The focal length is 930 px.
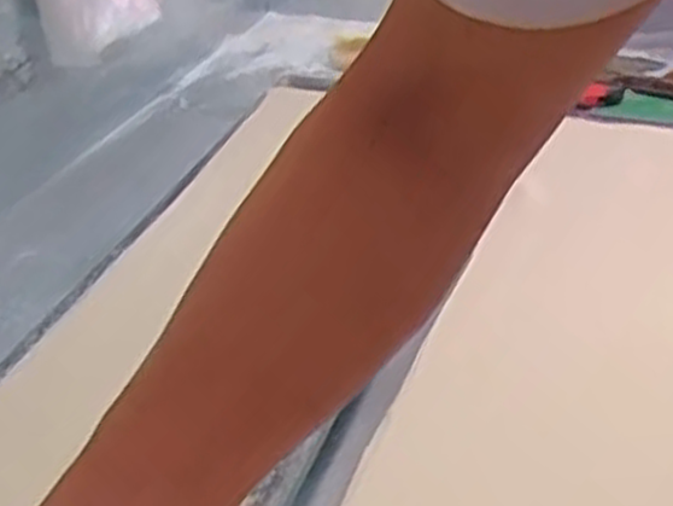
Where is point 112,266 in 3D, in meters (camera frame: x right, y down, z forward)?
(-0.210, 0.013, 0.862)

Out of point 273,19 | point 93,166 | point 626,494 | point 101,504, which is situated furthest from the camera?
point 273,19

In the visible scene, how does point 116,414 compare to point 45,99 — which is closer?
point 116,414

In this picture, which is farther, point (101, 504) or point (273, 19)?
point (273, 19)

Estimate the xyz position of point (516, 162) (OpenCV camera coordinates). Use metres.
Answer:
(0.079, -0.040, 0.415)

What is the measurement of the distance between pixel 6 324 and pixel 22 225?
8.84 inches

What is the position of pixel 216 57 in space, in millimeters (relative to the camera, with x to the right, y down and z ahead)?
(-191, -310, 1455)

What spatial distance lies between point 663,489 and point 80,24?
0.715 metres

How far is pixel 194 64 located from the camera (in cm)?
142.4

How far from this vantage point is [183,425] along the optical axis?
39.5 centimetres

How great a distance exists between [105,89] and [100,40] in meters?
0.194

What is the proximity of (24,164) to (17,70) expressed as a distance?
11.7 cm

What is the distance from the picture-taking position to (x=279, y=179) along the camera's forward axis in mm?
412

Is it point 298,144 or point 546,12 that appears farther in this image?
point 298,144

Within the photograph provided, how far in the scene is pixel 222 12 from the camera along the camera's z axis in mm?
1488

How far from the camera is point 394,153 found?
0.394m

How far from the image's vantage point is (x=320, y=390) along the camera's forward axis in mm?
409

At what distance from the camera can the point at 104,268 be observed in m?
0.868

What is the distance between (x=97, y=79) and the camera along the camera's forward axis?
3.916 ft

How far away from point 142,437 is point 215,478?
36 millimetres

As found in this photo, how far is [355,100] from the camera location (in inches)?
15.73

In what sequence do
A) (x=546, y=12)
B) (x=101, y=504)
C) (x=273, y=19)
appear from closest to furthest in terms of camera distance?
(x=546, y=12) < (x=101, y=504) < (x=273, y=19)
